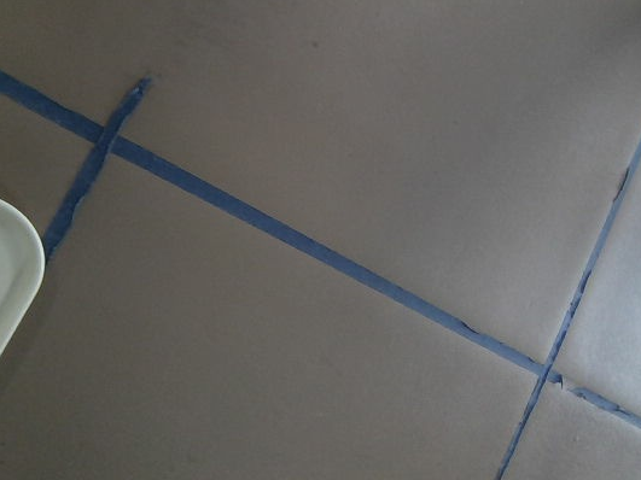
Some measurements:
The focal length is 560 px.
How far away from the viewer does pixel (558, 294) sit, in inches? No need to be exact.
Somewhere near 19 inches.
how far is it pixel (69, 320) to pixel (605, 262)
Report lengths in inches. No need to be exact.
Roughly 17 inches in a straight line.
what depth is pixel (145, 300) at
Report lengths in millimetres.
310 millimetres or so.
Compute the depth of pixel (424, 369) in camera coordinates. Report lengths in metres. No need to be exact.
Its depth is about 0.42 metres.
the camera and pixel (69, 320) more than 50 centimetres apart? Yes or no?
No
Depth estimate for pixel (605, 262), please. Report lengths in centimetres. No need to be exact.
51 centimetres or so.
